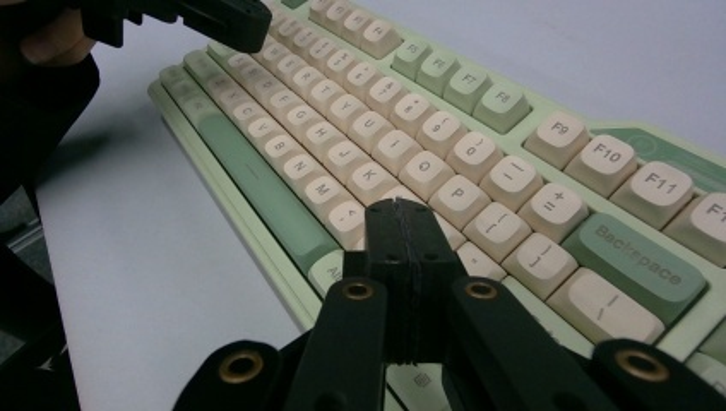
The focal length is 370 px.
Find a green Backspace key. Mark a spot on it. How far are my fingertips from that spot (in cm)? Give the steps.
Where the fingertips would meet: at (391, 226), depth ≈ 11.2 cm
Green Backspace key: at (639, 256), depth ≈ 11.5 cm
Ahead = object depth − fingertip depth = 11.5 − 11.2 = 0.3 cm
Right of the fingertips ≈ 7.7 cm
Down from the fingertips ≈ 0.9 cm
Distance = √(ahead² + right² + down²) = √(0.3² + 7.7² + 0.9²) = 7.8 cm
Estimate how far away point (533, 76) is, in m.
0.22
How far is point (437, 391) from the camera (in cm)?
11.0
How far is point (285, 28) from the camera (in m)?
0.24
